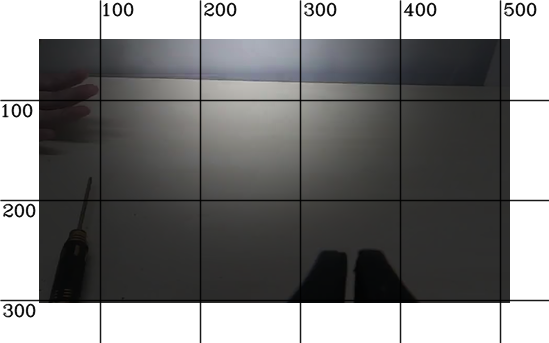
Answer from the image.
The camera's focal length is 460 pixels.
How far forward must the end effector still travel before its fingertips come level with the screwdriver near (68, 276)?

0.173 m.

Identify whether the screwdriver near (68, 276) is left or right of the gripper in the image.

Left.

